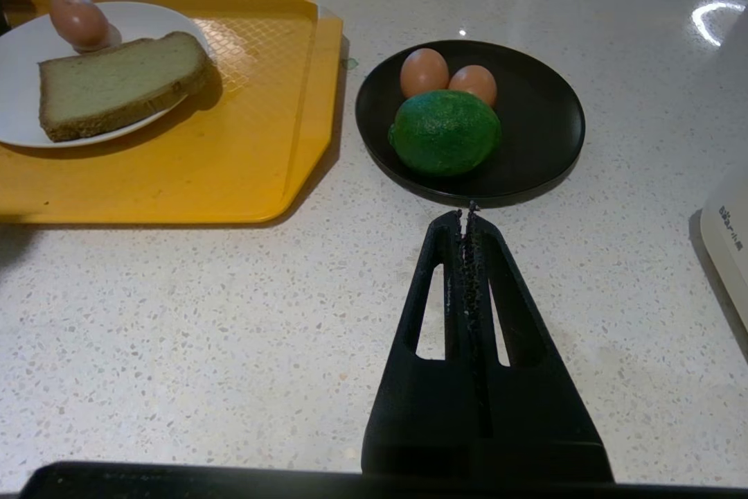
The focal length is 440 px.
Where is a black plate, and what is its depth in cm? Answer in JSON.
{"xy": [538, 108], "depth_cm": 40.9}
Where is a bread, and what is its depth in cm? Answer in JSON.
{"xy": [107, 87], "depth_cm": 36.7}
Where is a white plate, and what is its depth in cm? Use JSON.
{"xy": [30, 44], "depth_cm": 41.2}
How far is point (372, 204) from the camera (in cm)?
35.4
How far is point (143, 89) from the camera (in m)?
0.365
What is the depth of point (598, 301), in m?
0.321
